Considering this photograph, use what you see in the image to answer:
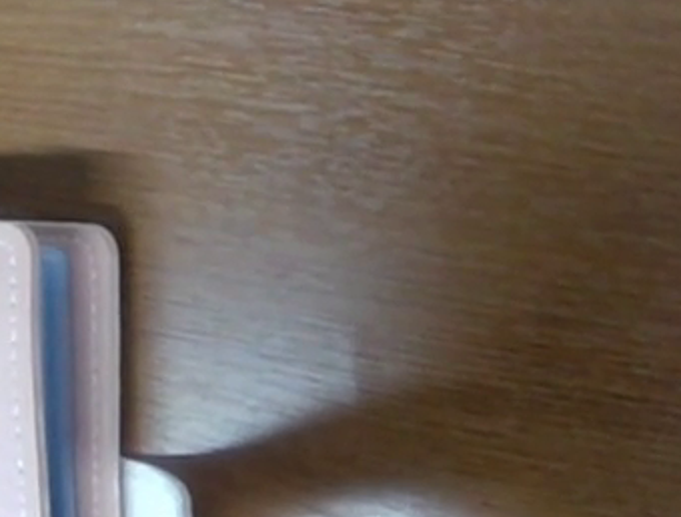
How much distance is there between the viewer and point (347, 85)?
12.6cm

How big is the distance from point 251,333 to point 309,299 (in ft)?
0.037

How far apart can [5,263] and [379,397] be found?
0.201 ft

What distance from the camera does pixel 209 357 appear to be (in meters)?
0.137

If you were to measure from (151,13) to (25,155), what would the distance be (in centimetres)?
3.5

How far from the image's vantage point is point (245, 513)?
0.139m

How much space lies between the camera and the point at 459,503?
0.423ft

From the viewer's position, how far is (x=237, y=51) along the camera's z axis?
13.0 cm

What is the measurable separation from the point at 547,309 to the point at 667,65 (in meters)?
0.040

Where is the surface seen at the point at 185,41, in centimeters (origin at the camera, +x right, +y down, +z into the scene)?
(-2.5, -3.5, 13.2)

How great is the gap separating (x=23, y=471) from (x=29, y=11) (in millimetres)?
80

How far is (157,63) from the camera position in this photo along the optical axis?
0.439 ft

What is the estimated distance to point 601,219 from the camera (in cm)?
11.8

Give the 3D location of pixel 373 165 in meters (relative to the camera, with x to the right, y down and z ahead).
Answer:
(0.005, -0.014, 0.126)

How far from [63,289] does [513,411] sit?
0.072 metres

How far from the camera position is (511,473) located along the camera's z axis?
12.6cm

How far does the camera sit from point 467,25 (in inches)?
4.73

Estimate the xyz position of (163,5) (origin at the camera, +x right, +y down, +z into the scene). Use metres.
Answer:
(-0.028, -0.041, 0.132)
